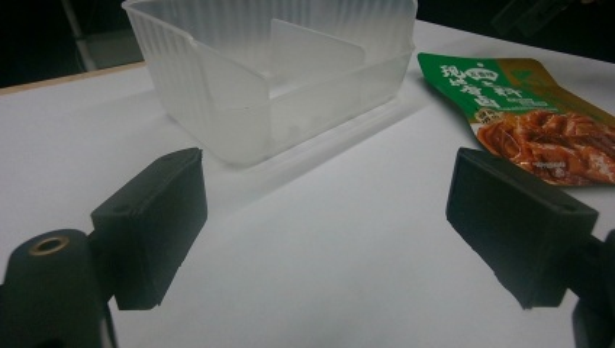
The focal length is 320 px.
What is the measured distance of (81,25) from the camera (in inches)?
52.59

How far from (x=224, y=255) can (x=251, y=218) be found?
3.1 centimetres

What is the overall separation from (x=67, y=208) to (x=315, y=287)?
161 mm

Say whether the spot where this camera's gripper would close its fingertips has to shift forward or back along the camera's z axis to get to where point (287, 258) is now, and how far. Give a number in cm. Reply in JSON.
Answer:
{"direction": "forward", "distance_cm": 6.3}

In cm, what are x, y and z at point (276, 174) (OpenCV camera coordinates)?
(-2.3, 0.0, 22.9)

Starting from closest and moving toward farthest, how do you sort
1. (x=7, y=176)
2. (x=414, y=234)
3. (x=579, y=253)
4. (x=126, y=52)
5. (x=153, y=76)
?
(x=579, y=253)
(x=414, y=234)
(x=7, y=176)
(x=153, y=76)
(x=126, y=52)

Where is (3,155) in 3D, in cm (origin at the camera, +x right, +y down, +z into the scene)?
(-22.7, -1.4, 23.3)

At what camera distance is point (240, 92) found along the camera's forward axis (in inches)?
8.81

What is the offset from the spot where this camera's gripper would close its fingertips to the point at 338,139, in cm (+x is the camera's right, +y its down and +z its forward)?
(2.2, -2.5, 16.3)

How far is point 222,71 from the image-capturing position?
22.3cm

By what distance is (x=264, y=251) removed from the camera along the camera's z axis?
0.17m

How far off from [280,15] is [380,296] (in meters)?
0.30

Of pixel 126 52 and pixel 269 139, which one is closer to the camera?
pixel 269 139

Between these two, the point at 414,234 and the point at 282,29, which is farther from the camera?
the point at 282,29

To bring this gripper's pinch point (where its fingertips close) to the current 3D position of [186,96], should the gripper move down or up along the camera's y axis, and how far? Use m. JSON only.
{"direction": "up", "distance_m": 0.052}

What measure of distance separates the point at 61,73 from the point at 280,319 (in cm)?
177.6

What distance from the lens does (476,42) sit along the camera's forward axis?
0.53 m

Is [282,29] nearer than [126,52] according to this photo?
Yes

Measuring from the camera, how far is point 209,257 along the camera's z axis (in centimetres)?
16.9

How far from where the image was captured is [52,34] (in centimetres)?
131.9

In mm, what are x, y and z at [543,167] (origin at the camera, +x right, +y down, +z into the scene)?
(176, -5, 233)

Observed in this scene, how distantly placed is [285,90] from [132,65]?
20.5 cm

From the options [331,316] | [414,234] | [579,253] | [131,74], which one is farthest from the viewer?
[131,74]

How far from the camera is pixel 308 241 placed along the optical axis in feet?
0.59

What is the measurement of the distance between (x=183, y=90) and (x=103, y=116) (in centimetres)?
11.7

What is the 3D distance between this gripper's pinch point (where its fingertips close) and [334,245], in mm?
86

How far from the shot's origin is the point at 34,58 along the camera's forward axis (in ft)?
4.50
